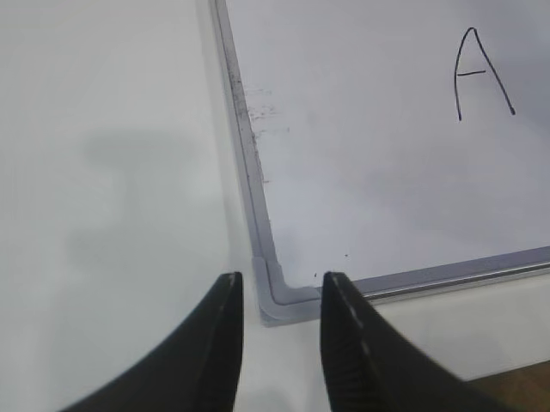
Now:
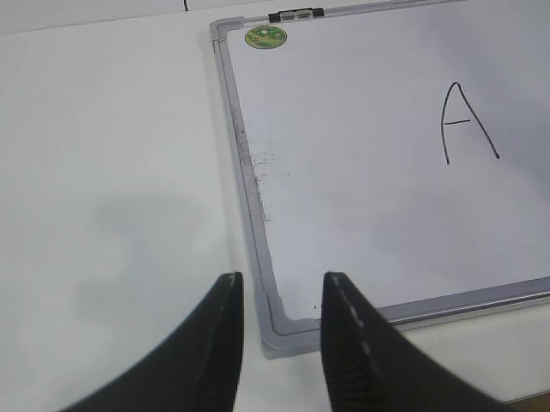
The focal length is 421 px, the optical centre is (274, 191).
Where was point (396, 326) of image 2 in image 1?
[398, 294]
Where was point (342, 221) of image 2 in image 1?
[345, 183]
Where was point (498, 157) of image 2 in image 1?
[513, 113]
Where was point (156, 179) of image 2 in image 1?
[146, 134]
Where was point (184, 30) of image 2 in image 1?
out of view
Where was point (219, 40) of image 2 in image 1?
out of view
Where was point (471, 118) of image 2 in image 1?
[487, 69]
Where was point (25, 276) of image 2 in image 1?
[9, 239]
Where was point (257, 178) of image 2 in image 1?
[254, 135]
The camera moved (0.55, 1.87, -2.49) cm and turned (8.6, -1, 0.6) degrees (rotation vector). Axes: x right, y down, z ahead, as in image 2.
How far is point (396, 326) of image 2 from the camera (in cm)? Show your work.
In image 1: (398, 294)
Lens distortion: small
Without the rotation = (398, 294) rotated by (-8.6, 1, -0.6) degrees = (414, 363)
Shift in y = 363 - 326 = 37 px
Pixels from centre = 363 - 191 = 172 px
Depth = (focal length × move down - pixels from centre × move ahead) / shift = (421 × 1.87 - 172 × (-2.49)) / 37 = (787.27 - (-428.28)) / 37 = 1215.55 / 37 = 32.9 cm
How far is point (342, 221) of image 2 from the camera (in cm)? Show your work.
In image 1: (345, 183)
Lens distortion: small
Without the rotation = (345, 183) rotated by (-8.6, 1, -0.6) degrees = (353, 246)
Shift in y = 246 - 221 = 25 px
Pixels from centre = 246 - 191 = 55 px
Depth = (focal length × move down - pixels from centre × move ahead) / shift = (421 × 1.87 - 55 × (-2.49)) / 25 = (787.27 - (-136.95)) / 25 = 924.22 / 25 = 37.0 cm
